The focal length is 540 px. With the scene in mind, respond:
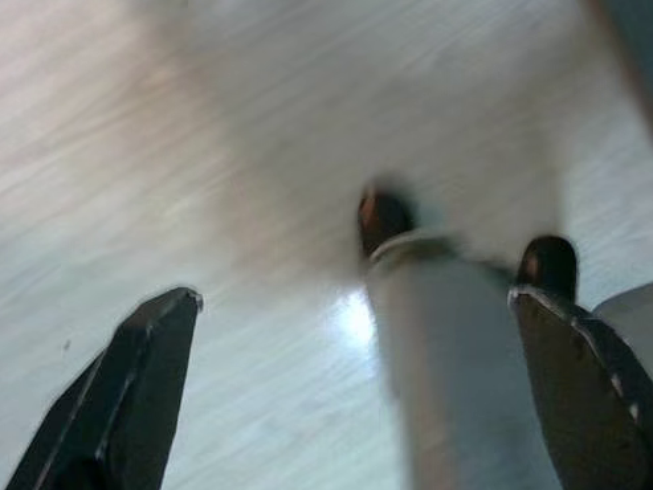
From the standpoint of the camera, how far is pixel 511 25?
1.980 feet

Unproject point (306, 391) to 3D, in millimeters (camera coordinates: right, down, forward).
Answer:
(-26, 186, 693)

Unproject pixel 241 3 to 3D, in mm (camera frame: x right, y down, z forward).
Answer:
(-101, -288, 625)

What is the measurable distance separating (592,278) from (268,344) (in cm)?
40.3

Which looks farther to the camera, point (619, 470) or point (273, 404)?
point (273, 404)

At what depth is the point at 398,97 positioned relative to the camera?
625 mm

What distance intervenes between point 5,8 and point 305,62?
0.384 m

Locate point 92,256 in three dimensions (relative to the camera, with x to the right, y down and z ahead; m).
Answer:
(-0.297, 0.014, 0.677)

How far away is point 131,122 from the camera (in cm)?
65.6

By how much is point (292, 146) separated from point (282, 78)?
0.266 feet

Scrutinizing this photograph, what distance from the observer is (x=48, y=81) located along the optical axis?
25.87 inches

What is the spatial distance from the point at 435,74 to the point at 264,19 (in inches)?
8.37

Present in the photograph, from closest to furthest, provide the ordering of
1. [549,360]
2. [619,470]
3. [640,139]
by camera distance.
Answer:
[619,470] < [549,360] < [640,139]

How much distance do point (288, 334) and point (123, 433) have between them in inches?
24.29

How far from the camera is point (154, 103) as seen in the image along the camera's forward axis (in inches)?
25.61

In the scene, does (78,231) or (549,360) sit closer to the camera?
(549,360)

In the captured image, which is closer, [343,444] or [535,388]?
[535,388]

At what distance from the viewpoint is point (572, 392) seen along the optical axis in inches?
3.48

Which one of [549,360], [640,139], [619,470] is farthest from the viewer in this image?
[640,139]

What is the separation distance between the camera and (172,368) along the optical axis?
94 mm

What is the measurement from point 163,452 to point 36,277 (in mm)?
695

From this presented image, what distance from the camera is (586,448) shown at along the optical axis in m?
0.084

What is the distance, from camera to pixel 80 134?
0.662 metres
